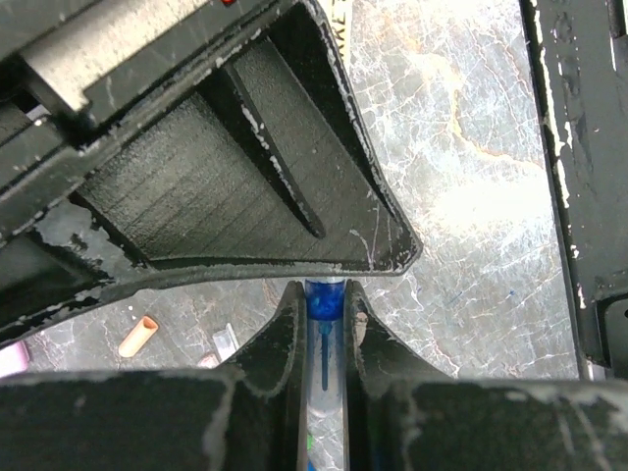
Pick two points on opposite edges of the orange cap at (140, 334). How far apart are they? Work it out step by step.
Actual span ≈ 3.3 cm
Opposite edges: (122, 356), (152, 320)
Span in pixels = √((152 − 122)² + (356 − 320)²) = 47 px
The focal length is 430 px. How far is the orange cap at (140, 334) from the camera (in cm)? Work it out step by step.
Depth = focal length × actual span ÷ span in pixels = 430 × 3.3 ÷ 47 = 30.2 cm
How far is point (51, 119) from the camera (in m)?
0.061
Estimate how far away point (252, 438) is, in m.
0.034
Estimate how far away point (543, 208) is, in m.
0.264
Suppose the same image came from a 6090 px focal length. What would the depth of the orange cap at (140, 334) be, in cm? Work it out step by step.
Depth = focal length × actual span ÷ span in pixels = 6090 × 3.3 ÷ 47 = 427.6 cm
